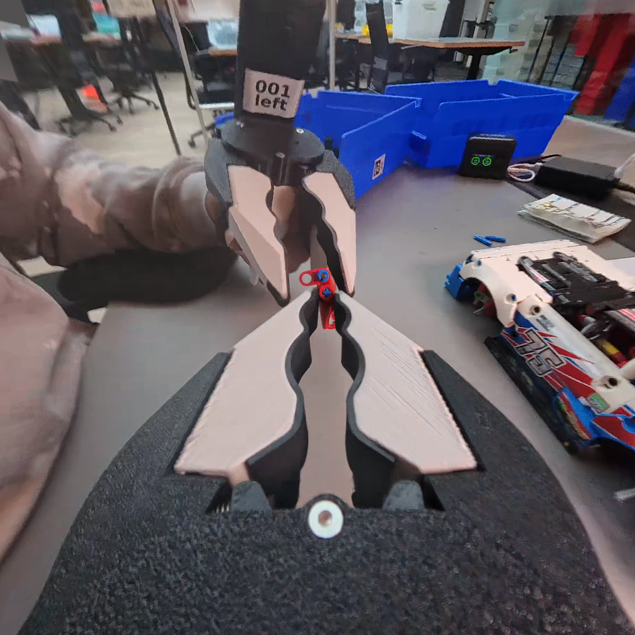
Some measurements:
Q1. How far is the point at (x=314, y=368) from me, looking through this camera? [millimetres] Answer in a sentence.
A1. Looking through the camera, the point at (x=314, y=368) is about 242 millimeters away.

Q2. Say which is nearer to the lens: the point at (x=284, y=475) or the point at (x=137, y=138). Answer in a sentence.
A2. Of the point at (x=284, y=475) and the point at (x=137, y=138), the lower depth value goes to the point at (x=284, y=475).

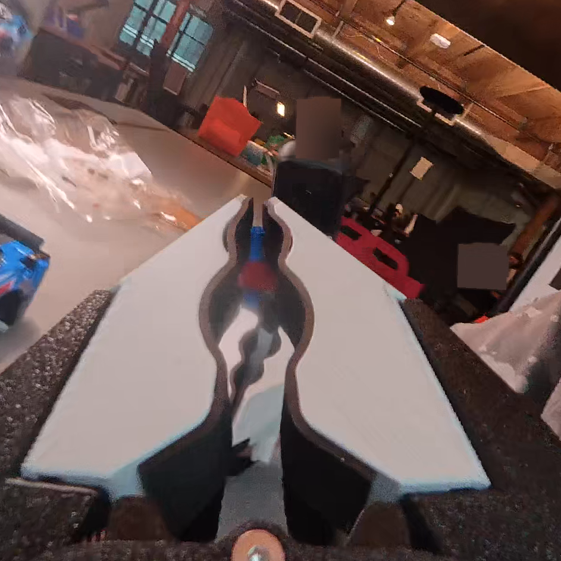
Q3. How far is the point at (x=352, y=438) from me, looking through this camera? [millimetres] Answer in a sentence.
A3. Looking through the camera, the point at (x=352, y=438) is about 71 millimeters away.

Q4. Say which is nearer to the lens: the point at (x=31, y=179) or the point at (x=51, y=487). Answer in a sentence.
A4. Of the point at (x=31, y=179) and the point at (x=51, y=487), the lower depth value goes to the point at (x=51, y=487).

